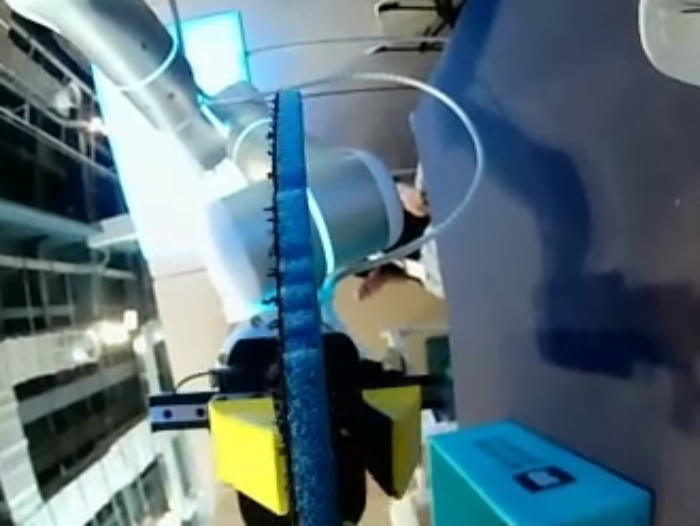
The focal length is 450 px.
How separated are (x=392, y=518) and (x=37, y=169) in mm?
5514

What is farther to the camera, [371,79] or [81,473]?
[81,473]

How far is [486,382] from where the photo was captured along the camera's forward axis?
752mm

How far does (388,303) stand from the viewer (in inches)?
92.59

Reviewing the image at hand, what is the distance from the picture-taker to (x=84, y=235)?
17.429 feet

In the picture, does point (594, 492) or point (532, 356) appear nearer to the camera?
point (594, 492)

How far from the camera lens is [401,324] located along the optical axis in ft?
7.694

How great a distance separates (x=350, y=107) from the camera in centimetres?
221.8

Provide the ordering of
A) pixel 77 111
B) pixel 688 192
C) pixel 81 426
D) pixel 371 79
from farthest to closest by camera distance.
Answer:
pixel 77 111 > pixel 81 426 > pixel 371 79 > pixel 688 192

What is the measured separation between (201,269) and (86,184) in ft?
14.948

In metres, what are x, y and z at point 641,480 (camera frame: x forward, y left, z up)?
(0.321, -0.279, -0.186)

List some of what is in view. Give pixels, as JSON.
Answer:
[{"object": "insole", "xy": [309, 365]}]

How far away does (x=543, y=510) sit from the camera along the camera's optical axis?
325mm

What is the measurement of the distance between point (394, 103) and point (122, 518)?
5.761m

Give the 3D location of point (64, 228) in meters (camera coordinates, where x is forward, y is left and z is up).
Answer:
(4.936, 3.597, 0.598)

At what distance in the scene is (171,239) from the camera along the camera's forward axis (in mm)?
2003

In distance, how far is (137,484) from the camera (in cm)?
523.0

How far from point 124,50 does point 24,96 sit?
5.822m
